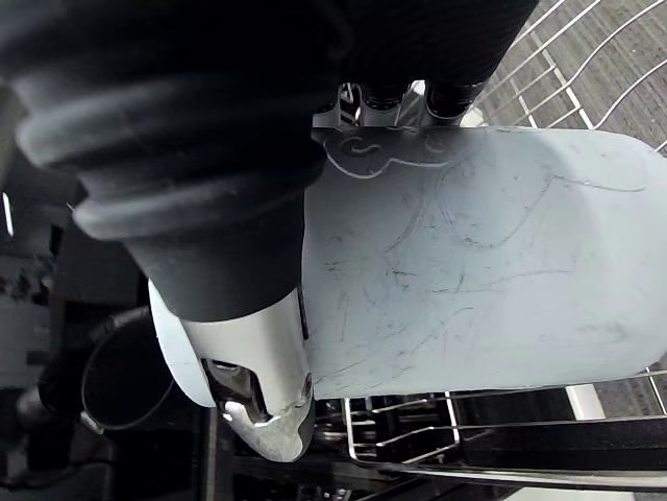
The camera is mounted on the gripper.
Prompt: 2 inches: is the spot at pixel 599,242 farther than that from the camera?
Response: Yes

Prompt: distance camera the spot at pixel 651,299
Response: 3.3 inches

Prompt: If you measured straight from the spot at pixel 349,55 to the spot at pixel 599,242 with a ruler, what would you get?
Response: 3.2 inches

Prompt: Compute the depth difference, the spot at pixel 554,357 minus the spot at pixel 349,55.
Response: 0.8 inches

Prompt: Compute the norm of the vector from the spot at pixel 347,230 to the spot at pixel 554,357.
Response: 2.6 inches

Prompt: Could you estimate how far the spot at pixel 283,372 is from the camera?
Response: 2.8 inches

Prompt: Range to the spot at pixel 332,214?
Response: 3.1 inches

Prompt: What distance separates the spot at pixel 347,230 from the camera?
Response: 3.1 inches

